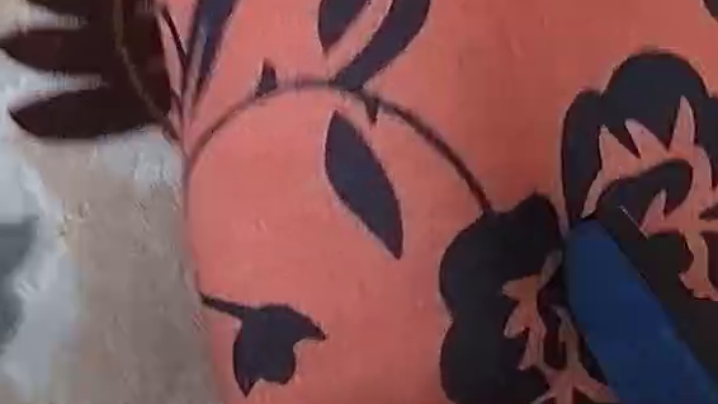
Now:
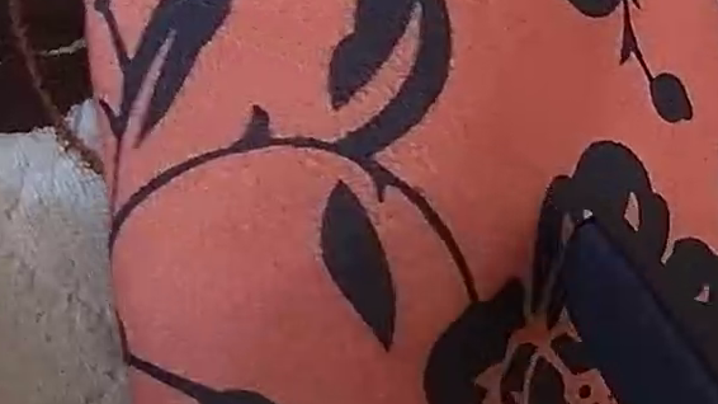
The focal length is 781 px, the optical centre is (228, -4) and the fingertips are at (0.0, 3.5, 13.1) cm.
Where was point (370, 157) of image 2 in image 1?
[360, 88]
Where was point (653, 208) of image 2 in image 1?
[713, 112]
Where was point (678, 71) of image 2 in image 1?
out of view
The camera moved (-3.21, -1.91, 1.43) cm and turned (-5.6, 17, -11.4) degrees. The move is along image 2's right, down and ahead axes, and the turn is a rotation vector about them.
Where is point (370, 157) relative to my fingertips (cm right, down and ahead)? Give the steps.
Match in image 1: (360, 88)
Lens distortion: small
With the camera's turn undone = (360, 88) rotated by (5.6, -17, 11.4) degrees = (115, 12)
Disparity in x = 115 - 370 = -255 px
Pixels from centre = 115 - 228 = -113 px
Depth = (focal length * move right - pixels from centre * move ahead) / disparity = (781 * (-3.21) - (-113) * 1.43) / (-255) = (-2507.01 - (-161.59)) / (-255) = -2345.42 / (-255) = 9.2 cm
Right of the camera = (x - centre x) * depth / focal length = (370 - 228) * 9.2 / 781 = 1.7 cm
Down from the camera = (y - centre y) * depth / focal length = (157 - (-4)) * 9.2 / 781 = 1.9 cm
From the fingertips = (right, down, depth) - fingertips = (1.7, 1.9, 9.2) - (0.0, 3.5, 13.1) = (1.7, -1.6, -3.9) cm
Is that point where the fingertips would close? no
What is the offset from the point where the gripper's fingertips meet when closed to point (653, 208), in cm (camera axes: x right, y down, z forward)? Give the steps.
Match in image 1: (713, 112)
Lens distortion: large, but it has little effect on this depth
With the camera's turn undone = (713, 112) rotated by (5.6, -17, 11.4) degrees = (412, 86)
Disparity in x = 412 - 653 = -241 px
Pixels from centre = 412 - 228 = 184 px
Depth = (focal length * move right - pixels from centre * move ahead) / disparity = (781 * (-3.21) - 184 * 1.43) / (-241) = (-2507.01 - 263.12) / (-241) = -2770.13 / (-241) = 11.5 cm
Right of the camera ~ 7.2 cm
Down from the camera ~ 3.6 cm
From the fingertips = (right, down, depth) - fingertips = (7.2, 3.6, 11.5) - (0.0, 3.5, 13.1) = (7.2, 0.1, -1.6) cm
Is that point where the fingertips would close? no
